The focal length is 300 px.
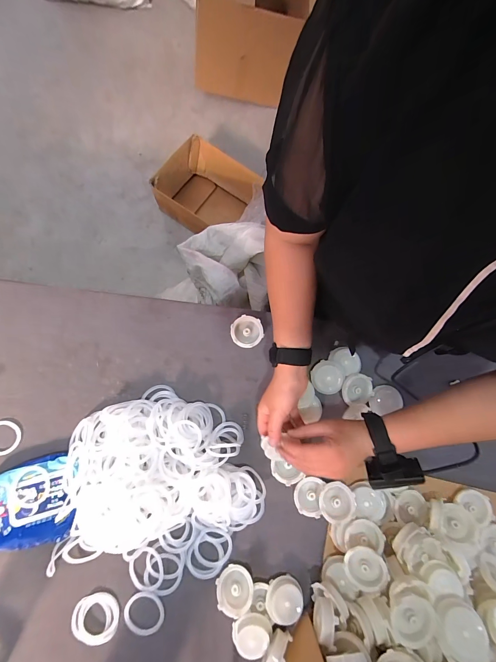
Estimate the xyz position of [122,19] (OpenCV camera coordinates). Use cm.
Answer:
(-81.5, -202.5, 192.2)

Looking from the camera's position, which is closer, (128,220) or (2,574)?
(2,574)

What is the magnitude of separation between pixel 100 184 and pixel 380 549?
178.7cm

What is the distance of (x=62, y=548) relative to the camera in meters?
0.440

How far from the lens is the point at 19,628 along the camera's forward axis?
446mm

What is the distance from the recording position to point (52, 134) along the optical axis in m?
1.448

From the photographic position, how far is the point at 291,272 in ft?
1.289

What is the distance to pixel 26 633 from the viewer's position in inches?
17.46

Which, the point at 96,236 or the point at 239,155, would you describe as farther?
the point at 239,155

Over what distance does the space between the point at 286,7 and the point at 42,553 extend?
2.820m

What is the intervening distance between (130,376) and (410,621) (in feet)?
1.751

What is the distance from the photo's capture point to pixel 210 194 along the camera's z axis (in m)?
1.461

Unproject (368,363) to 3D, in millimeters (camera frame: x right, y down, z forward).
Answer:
(225, 61, 553)

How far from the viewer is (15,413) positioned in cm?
51.3

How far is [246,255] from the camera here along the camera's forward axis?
2.525ft

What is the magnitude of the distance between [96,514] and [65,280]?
1314 mm

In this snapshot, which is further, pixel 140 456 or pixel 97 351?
pixel 97 351

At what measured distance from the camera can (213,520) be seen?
457mm

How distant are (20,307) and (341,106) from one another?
1.991 feet

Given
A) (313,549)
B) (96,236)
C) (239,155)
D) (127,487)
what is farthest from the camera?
(239,155)

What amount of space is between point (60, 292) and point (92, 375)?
17.5 cm

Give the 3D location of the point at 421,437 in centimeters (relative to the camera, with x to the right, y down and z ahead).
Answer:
(22.1, 13.5, 37.7)

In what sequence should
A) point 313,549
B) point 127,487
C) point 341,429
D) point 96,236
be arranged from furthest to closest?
point 96,236, point 313,549, point 127,487, point 341,429
